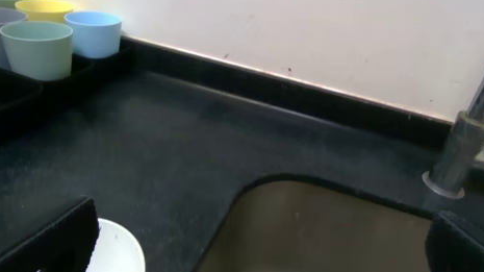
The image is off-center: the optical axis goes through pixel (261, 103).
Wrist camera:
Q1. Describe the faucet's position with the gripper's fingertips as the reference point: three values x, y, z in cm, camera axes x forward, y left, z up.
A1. (26.6, -22.4, -2.4)

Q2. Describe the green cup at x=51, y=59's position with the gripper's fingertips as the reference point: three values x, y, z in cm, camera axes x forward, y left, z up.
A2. (30.8, 25.3, 8.3)

